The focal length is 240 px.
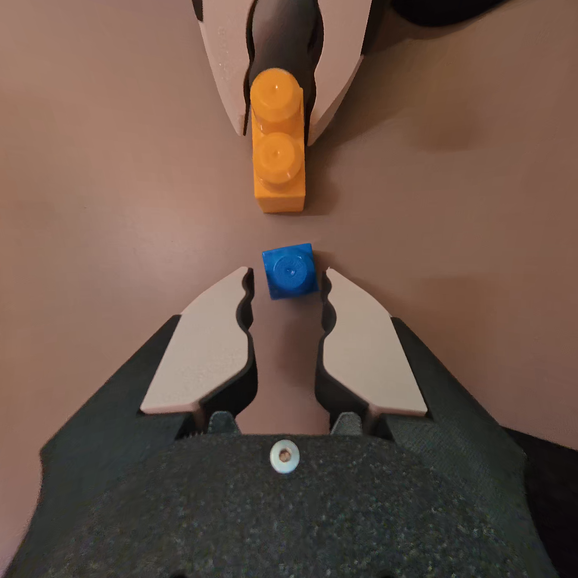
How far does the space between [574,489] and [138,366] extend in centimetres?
29.8

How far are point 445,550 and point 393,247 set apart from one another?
17.4cm

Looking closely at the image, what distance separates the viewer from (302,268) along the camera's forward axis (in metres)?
0.132

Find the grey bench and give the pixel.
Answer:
[125, 187]

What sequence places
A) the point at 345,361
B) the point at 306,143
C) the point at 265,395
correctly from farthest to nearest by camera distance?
the point at 265,395, the point at 306,143, the point at 345,361

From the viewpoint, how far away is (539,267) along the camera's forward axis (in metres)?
0.185

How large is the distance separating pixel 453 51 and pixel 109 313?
1.067 feet

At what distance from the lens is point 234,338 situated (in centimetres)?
8.2

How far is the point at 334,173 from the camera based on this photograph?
18.4 centimetres

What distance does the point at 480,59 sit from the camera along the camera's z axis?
17.6 cm

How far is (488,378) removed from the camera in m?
0.190

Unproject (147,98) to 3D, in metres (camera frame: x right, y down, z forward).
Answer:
(-0.106, -0.143, 0.182)

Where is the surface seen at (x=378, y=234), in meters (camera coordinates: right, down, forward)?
(0.069, -0.041, 0.186)

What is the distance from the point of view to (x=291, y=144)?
5.00 inches

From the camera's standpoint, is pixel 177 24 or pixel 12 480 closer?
pixel 177 24

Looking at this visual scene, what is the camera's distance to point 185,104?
0.597 ft

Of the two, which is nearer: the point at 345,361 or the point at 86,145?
the point at 345,361

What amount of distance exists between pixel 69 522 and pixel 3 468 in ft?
0.893
